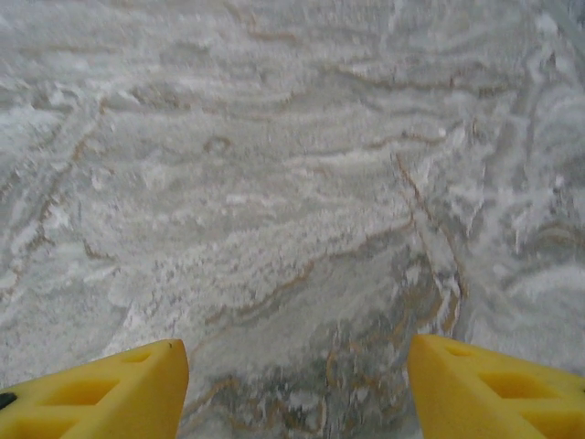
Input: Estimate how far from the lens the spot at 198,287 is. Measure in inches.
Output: Approximately 6.3 inches.
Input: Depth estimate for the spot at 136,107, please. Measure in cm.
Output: Depth: 20.6 centimetres.
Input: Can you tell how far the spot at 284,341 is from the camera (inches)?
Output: The camera is 5.9 inches from the spot at 284,341.
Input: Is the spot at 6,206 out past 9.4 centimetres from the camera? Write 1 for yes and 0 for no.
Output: 1
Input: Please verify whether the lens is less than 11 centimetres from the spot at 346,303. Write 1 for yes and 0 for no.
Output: 0
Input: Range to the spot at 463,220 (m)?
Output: About 0.174 metres.
